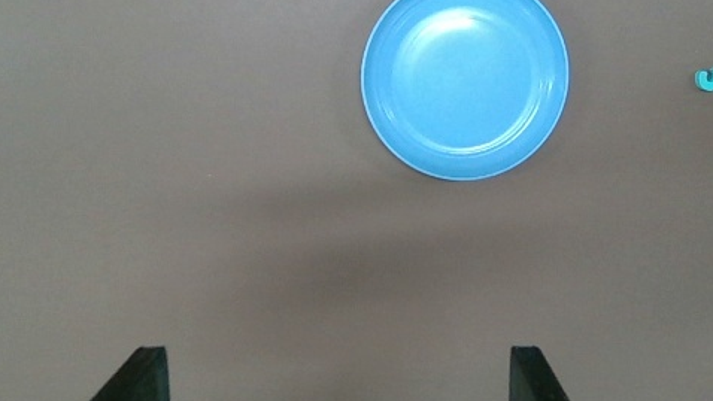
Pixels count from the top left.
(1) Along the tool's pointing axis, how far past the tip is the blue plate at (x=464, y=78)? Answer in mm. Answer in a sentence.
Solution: Counting only the direction the gripper points, the blue plate at (x=464, y=78) is ahead of the jaw tips by 409 millimetres.
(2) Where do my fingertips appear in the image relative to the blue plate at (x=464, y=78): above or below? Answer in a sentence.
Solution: The fingertips appear below the blue plate at (x=464, y=78) in the image.
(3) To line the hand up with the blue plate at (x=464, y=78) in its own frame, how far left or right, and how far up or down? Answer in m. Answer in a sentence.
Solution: To line the gripper up with the blue plate at (x=464, y=78) in its own frame, it should move 0.09 metres to the right and 0.09 metres up.
